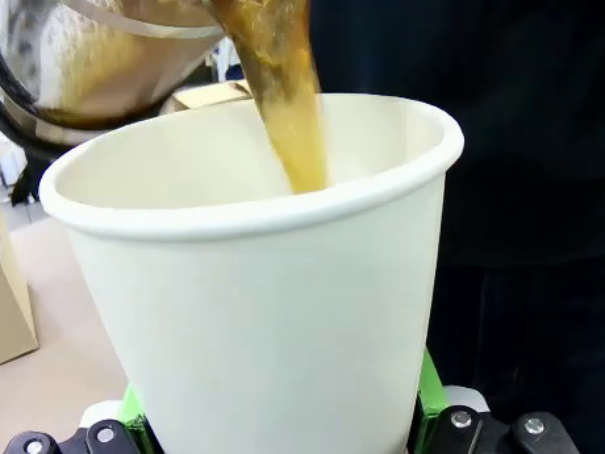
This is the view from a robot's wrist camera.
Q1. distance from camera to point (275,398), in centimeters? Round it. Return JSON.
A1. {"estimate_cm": 8}

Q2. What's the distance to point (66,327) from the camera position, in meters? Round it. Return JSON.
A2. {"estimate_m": 0.41}

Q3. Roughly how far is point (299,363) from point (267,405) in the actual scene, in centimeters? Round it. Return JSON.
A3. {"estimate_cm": 1}

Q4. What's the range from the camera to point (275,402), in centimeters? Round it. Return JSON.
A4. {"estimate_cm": 8}

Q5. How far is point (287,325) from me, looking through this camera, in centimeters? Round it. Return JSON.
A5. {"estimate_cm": 7}

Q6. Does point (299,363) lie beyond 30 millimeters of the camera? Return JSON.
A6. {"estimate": true}

